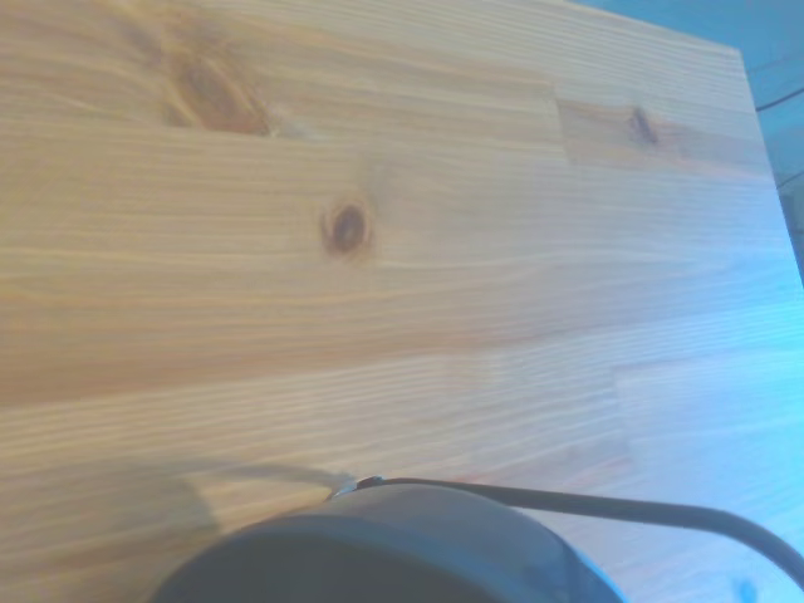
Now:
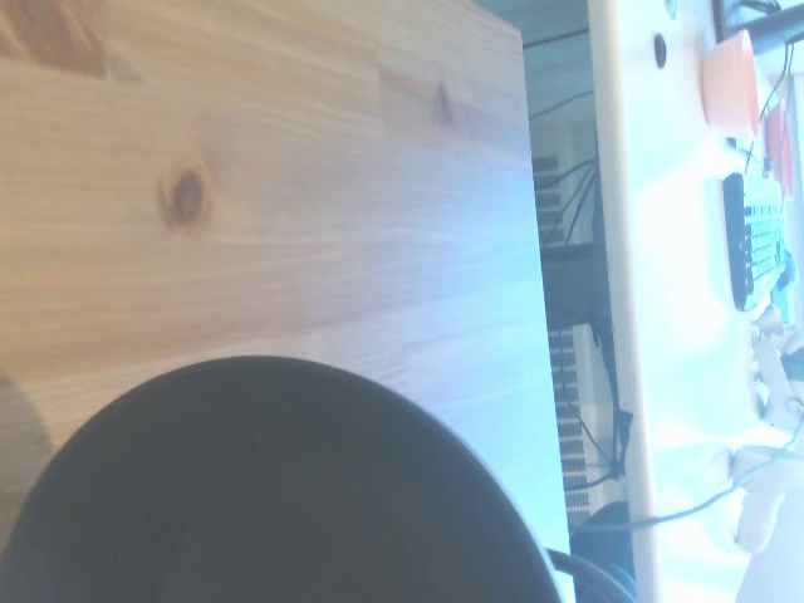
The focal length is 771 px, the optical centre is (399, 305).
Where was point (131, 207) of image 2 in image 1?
[296, 239]
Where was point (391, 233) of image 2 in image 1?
[583, 254]
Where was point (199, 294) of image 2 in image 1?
[365, 312]
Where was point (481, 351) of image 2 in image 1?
[725, 379]
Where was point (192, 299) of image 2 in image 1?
[358, 317]
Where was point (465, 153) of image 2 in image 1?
[676, 172]
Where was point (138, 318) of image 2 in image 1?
[306, 332]
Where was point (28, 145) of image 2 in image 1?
[203, 192]
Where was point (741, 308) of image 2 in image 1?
out of view
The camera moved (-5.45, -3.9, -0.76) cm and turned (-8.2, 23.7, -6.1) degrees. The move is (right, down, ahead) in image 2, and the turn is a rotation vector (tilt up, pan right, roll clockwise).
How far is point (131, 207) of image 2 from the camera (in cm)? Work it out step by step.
Match in image 1: (296, 239)
Lens distortion: small
Without the rotation = (296, 239) rotated by (8.2, -23.7, 6.1) degrees = (-62, 72)
Shift in x = -62 - 131 = -193 px
Pixels from centre = -62 - 399 = -461 px
Depth = (focal length * move right - pixels from centre * move ahead) / shift = (771 * (-5.45) - (-461) * (-0.76)) / (-193) = (-4201.95 - 350.36) / (-193) = -4552.31 / (-193) = 23.6 cm
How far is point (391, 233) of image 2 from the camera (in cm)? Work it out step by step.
Match in image 1: (583, 254)
Lens distortion: small
Without the rotation = (583, 254) rotated by (8.2, -23.7, 6.1) degrees = (270, 144)
Shift in x = 270 - 391 = -121 px
Pixels from centre = 270 - 399 = -129 px
Depth = (focal length * move right - pixels from centre * move ahead) / shift = (771 * (-5.45) - (-129) * (-0.76)) / (-121) = (-4201.95 - 98.04) / (-121) = -4299.99 / (-121) = 35.5 cm
